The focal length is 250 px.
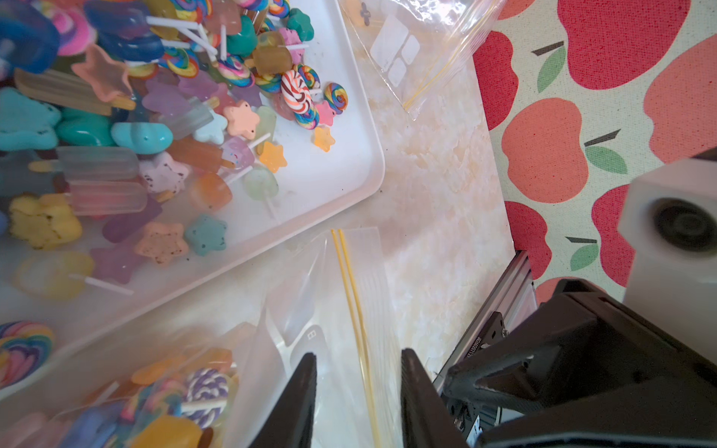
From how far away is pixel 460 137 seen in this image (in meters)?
0.41

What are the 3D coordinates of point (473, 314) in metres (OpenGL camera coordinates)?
(0.175, -0.129, -0.392)

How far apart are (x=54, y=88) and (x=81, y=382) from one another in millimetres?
127

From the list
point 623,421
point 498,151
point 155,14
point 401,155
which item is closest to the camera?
point 623,421

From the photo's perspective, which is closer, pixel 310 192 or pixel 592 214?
pixel 310 192

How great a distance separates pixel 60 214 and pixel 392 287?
9.67 inches

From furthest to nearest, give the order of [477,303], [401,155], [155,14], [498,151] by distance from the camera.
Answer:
[498,151] → [477,303] → [401,155] → [155,14]

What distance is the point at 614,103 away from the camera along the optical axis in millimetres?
415

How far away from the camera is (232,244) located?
6.58 inches

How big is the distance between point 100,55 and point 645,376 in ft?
0.88

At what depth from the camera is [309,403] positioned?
8.1cm

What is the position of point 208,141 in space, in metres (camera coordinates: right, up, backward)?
(-0.093, 0.048, -0.155)

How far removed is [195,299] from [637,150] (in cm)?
62.7

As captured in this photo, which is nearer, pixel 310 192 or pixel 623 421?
pixel 623 421

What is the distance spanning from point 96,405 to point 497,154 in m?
0.65

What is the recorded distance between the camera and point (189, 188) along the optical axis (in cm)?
14.7

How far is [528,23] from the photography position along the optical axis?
456mm

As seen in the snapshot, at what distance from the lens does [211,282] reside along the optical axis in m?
0.16

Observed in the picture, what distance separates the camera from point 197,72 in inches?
5.65

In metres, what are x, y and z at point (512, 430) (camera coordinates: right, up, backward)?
(0.062, -0.078, -0.104)

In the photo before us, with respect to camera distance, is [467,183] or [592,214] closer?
[467,183]

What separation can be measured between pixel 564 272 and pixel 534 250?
2.53 inches

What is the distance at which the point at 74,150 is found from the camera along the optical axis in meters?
0.11
